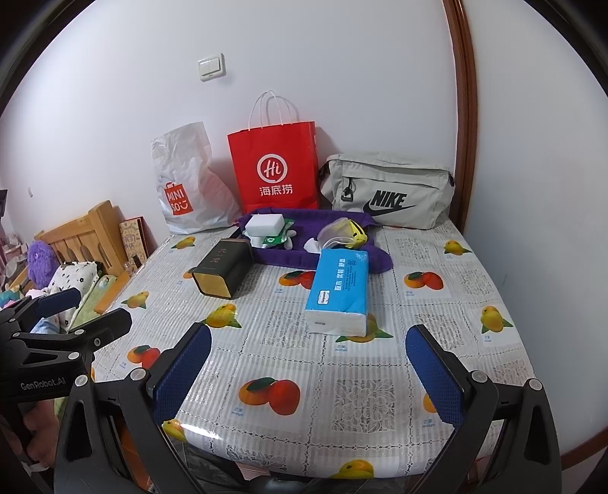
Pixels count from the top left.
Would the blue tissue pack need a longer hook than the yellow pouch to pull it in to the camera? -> No
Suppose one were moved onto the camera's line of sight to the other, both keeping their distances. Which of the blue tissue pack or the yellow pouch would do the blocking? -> The blue tissue pack
